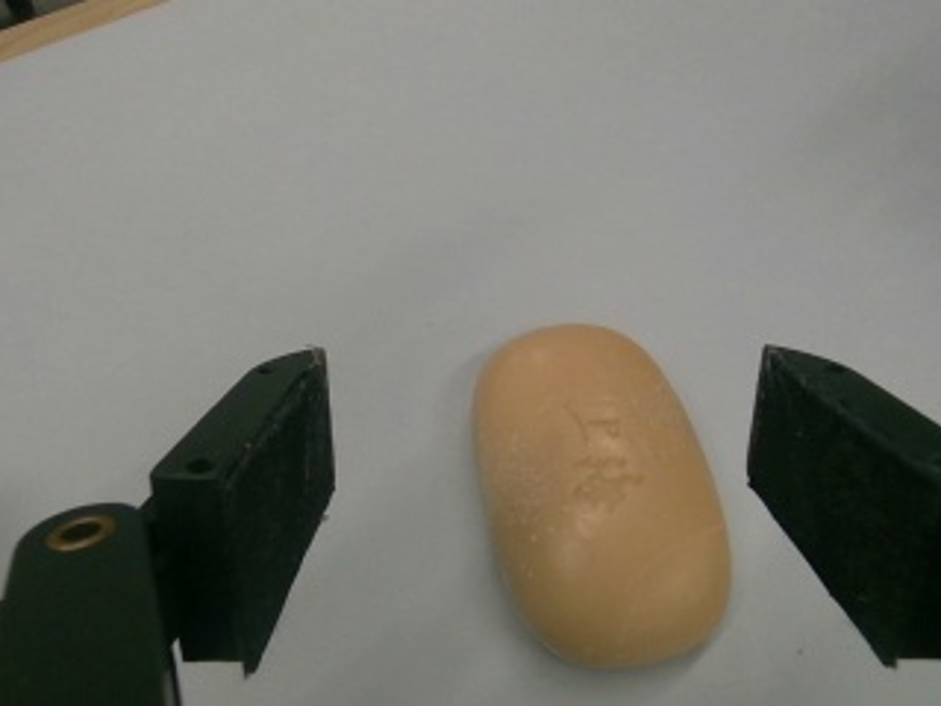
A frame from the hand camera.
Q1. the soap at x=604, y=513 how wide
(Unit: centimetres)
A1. 5.6 centimetres.

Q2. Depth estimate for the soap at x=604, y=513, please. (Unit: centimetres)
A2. 14.9 centimetres.

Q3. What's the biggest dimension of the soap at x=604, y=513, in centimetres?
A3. 8.7 centimetres.

